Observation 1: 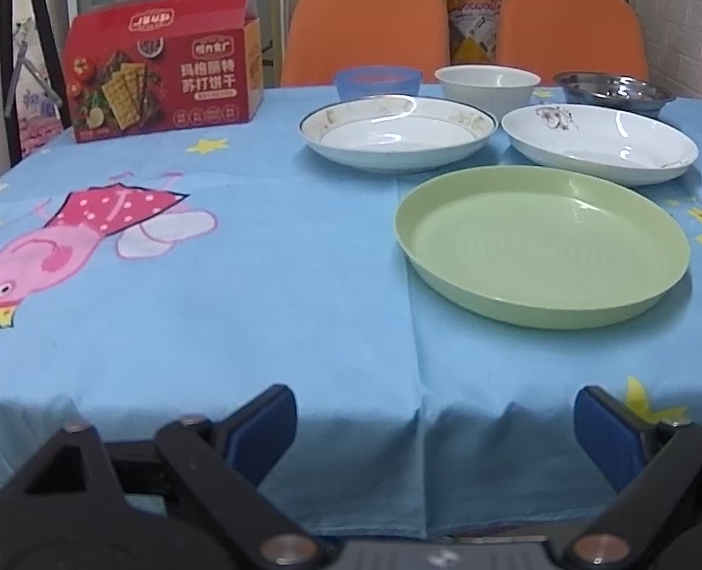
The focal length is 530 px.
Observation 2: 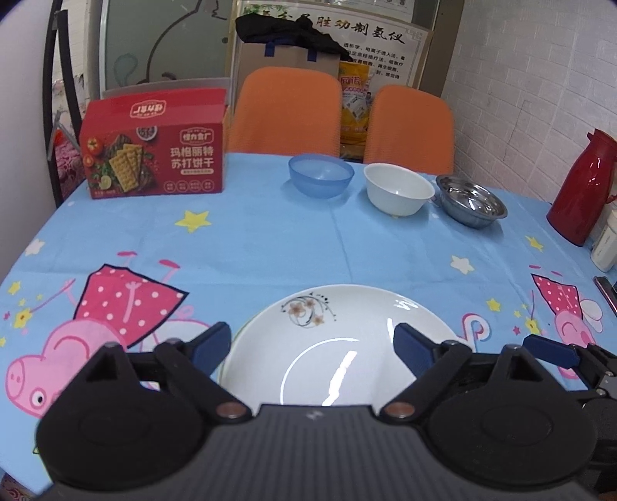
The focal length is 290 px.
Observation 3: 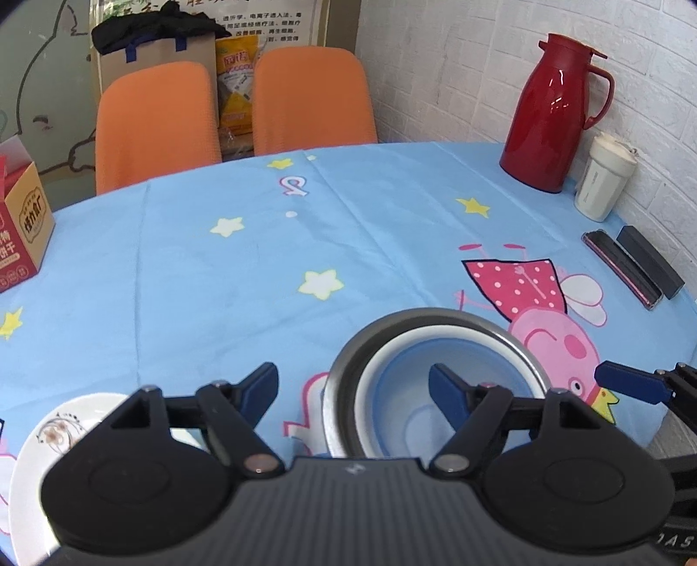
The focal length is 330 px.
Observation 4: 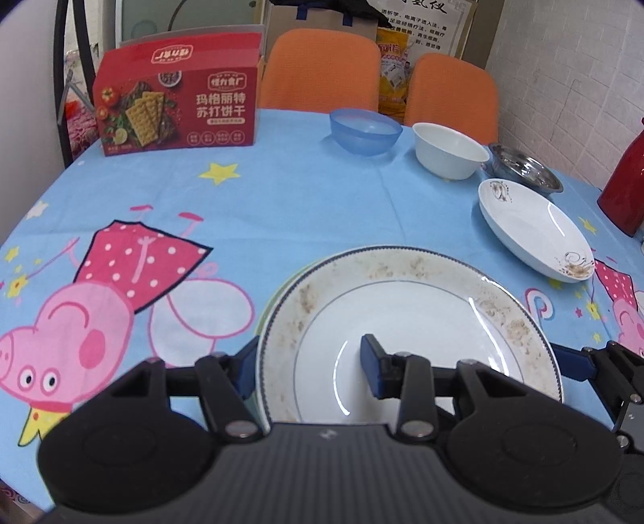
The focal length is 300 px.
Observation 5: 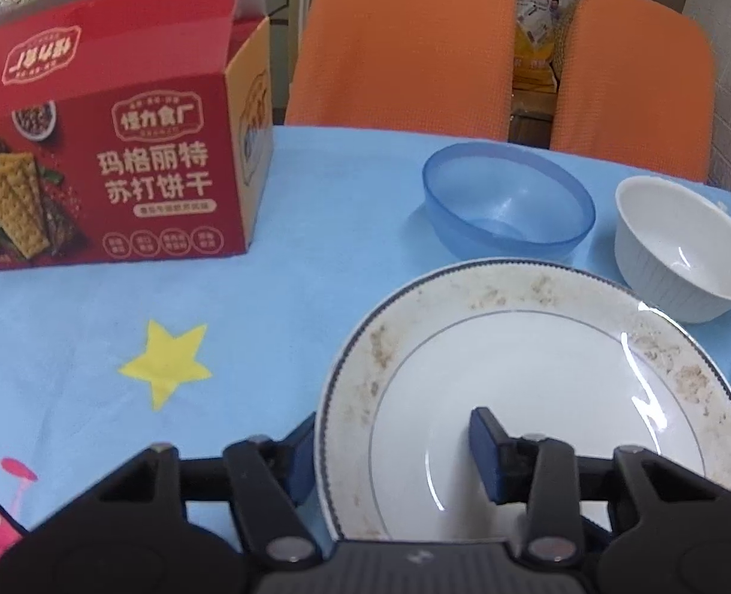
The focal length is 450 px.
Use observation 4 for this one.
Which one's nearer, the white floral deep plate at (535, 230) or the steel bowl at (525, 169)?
white floral deep plate
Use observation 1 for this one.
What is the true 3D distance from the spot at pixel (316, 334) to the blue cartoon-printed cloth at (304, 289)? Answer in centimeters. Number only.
4.0
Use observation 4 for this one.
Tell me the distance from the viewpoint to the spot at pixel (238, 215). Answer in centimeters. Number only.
26.1
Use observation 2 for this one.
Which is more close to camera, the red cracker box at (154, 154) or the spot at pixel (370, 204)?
red cracker box at (154, 154)
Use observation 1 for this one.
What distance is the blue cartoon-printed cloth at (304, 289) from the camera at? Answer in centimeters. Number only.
29.1
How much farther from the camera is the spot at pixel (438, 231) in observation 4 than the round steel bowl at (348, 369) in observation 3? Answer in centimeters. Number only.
11.2
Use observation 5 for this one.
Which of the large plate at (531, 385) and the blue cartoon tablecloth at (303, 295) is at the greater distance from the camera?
blue cartoon tablecloth
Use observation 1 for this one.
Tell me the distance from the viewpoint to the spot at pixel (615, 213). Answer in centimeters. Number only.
33.5
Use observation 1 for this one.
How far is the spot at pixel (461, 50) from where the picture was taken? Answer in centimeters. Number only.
134.3
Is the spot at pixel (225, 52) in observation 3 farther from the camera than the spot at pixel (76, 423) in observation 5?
Yes.
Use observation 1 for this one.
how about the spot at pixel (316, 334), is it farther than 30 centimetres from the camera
No.
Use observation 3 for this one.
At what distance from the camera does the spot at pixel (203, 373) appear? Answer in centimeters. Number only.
20.9
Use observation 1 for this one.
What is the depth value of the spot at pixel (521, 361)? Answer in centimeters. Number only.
23.1
